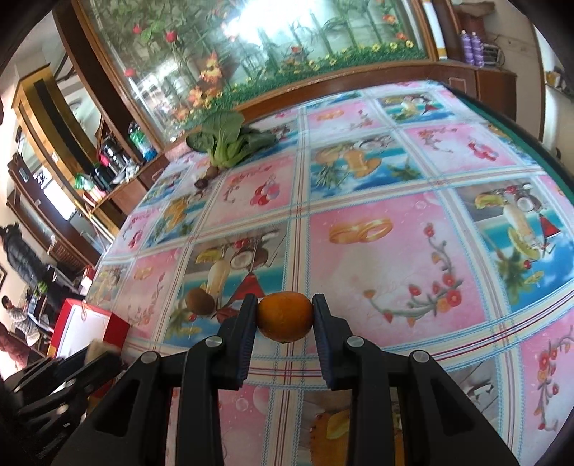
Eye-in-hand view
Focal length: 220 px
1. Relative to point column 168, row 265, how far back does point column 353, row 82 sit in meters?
0.596 metres
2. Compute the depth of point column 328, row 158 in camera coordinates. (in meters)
0.258 metres
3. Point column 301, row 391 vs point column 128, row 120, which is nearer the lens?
point column 301, row 391
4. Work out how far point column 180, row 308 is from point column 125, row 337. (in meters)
0.100 metres
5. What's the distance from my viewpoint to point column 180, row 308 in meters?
0.190 metres
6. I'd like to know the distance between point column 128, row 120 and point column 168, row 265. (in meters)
1.537 metres
